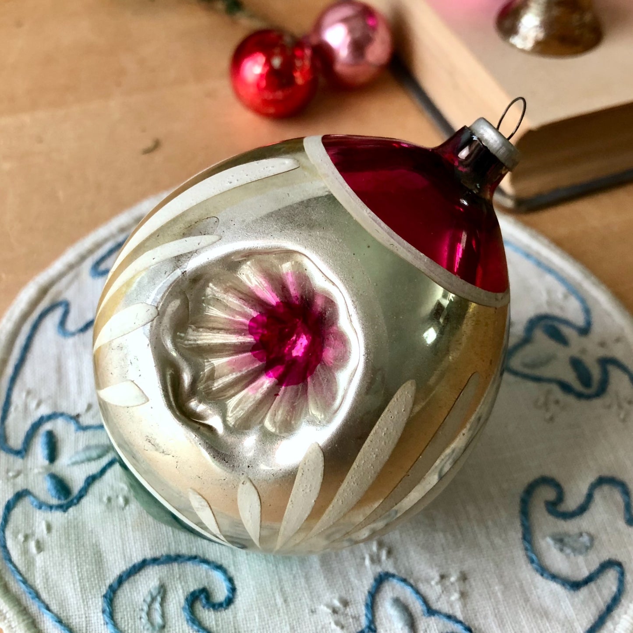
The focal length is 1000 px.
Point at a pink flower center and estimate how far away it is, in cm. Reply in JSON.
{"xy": [288, 341], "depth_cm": 15.1}
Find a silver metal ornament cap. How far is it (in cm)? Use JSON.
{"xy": [496, 142], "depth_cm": 15.4}
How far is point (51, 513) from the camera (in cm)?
18.2
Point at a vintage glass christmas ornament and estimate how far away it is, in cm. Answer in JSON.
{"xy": [306, 337], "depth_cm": 15.0}
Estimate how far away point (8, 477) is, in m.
0.186
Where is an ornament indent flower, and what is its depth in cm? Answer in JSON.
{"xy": [272, 342], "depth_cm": 15.0}
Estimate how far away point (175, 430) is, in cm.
14.8
